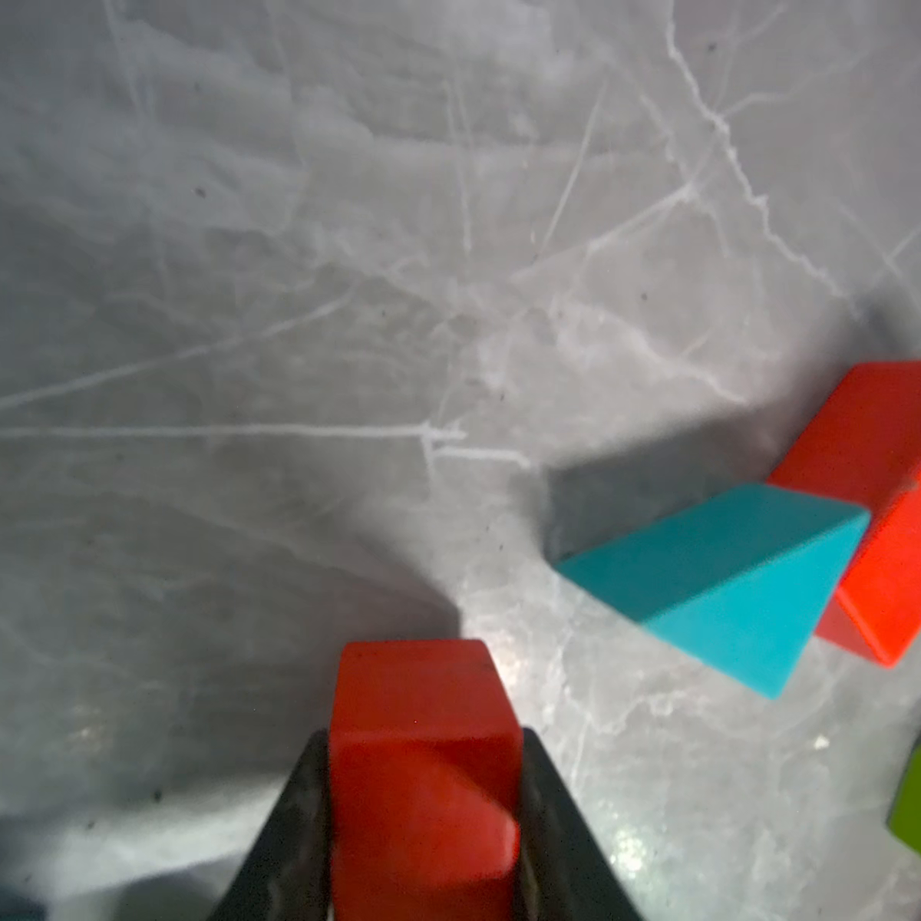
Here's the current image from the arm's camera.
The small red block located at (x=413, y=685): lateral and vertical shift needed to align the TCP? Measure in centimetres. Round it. left: 0 centimetres / up: 2 centimetres
